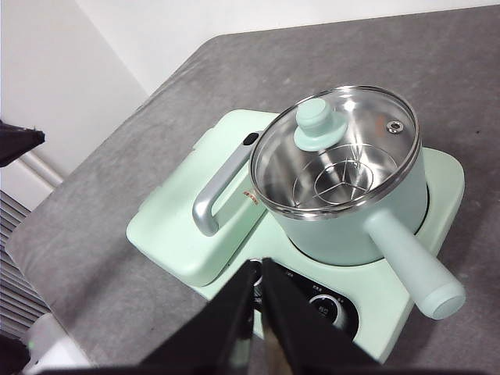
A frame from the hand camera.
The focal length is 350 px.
> How far must I translate sideways so my jaws align with the steamer at [351, 223] (inches)? Number only. Use signs: + is right.
+3.0
> How far away along the pointing direction is the steamer at [351, 223] from the gripper fingertips (inches)? Number only.
5.9
